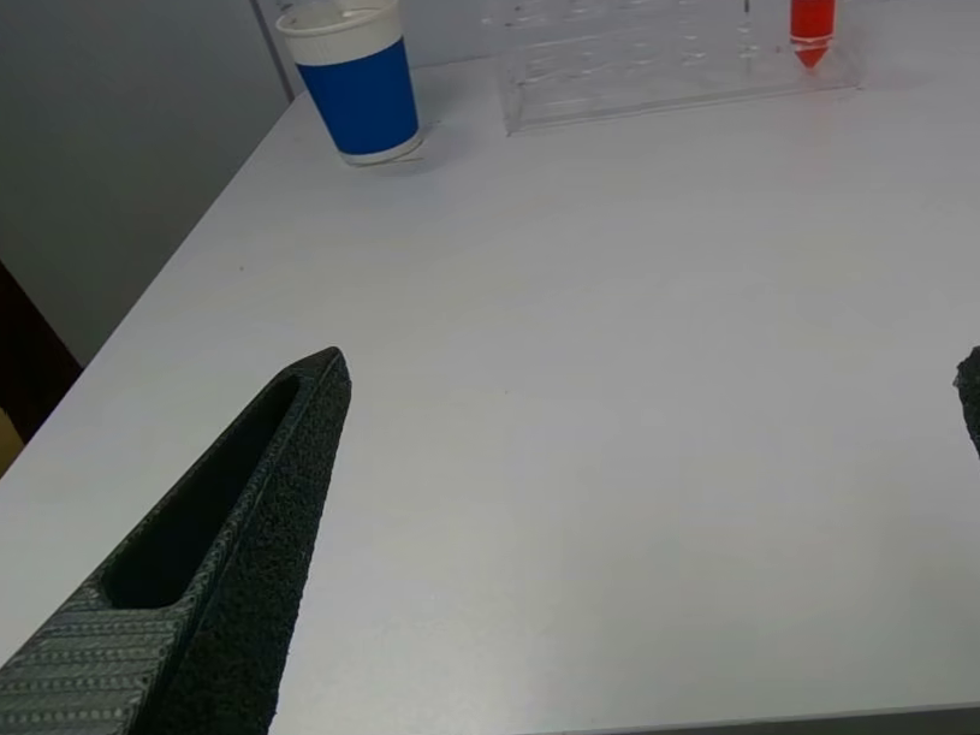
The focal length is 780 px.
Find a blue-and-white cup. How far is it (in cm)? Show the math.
Pixel: (343, 31)
Opposite edges: (308, 87), (408, 70)
Apparent size = √((408 − 308)² + (87 − 70)²) = 101 px
Physical size ≈ 6.4 cm
Distance = focal length × physical size ÷ apparent size = 780 × 6.4 ÷ 101 = 49.4 cm
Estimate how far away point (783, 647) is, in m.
0.23
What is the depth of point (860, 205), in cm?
40.0
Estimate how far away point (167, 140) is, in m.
0.78
